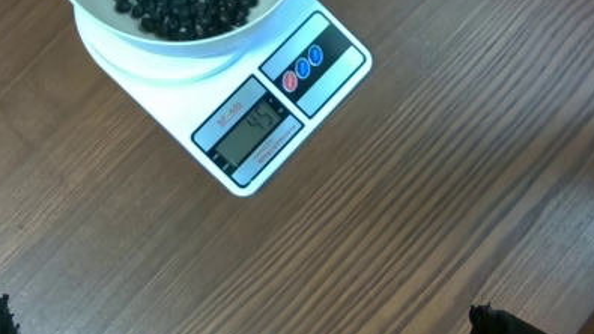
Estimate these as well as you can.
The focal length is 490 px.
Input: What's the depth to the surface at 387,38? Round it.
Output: 16 in
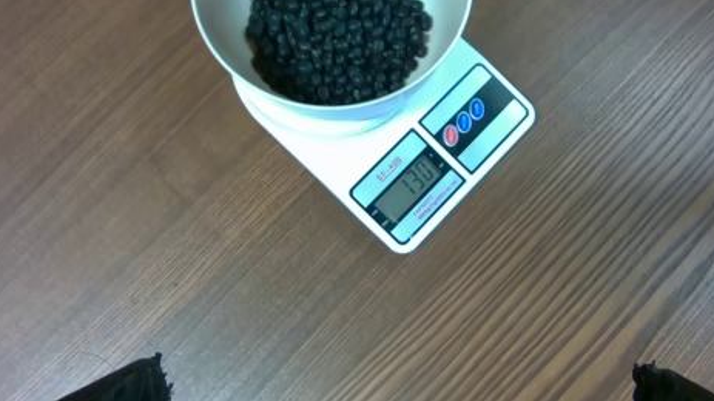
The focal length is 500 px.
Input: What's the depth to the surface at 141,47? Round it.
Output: 16 in
